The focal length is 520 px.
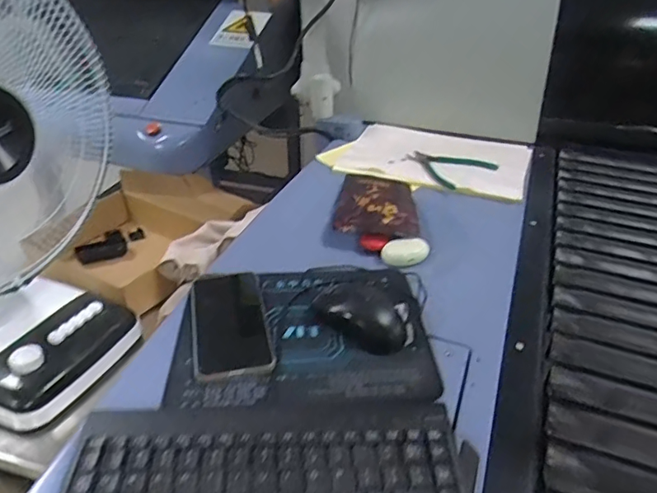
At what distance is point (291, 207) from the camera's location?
868 millimetres

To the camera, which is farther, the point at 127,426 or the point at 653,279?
the point at 653,279

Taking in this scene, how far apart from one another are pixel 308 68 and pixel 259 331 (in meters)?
0.637

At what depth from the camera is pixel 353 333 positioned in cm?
52.5

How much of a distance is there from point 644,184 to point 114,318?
0.904 metres

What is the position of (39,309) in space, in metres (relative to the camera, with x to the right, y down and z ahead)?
(-0.502, 0.110, 0.902)

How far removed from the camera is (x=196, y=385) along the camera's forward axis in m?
0.480

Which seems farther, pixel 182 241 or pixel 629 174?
pixel 182 241

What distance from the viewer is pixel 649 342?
1.752 feet

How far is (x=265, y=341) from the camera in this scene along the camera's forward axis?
512 mm

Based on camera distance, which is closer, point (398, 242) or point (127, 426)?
point (127, 426)

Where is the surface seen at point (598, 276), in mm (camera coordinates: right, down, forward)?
(325, 36, 630)

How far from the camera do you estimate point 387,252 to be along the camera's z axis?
0.700m

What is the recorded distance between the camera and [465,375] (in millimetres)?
502

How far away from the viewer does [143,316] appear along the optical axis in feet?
3.081

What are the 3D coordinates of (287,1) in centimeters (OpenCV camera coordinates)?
(-12.4, -73.7, 156.4)

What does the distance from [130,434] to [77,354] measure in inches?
18.34

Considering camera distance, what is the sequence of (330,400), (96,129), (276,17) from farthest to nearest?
1. (276,17)
2. (96,129)
3. (330,400)

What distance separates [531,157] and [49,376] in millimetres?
846

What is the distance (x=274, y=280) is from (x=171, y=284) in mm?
452

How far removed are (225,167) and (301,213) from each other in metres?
1.762

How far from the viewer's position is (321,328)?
21.23 inches

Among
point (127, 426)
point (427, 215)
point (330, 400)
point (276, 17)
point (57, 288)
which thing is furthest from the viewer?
point (276, 17)
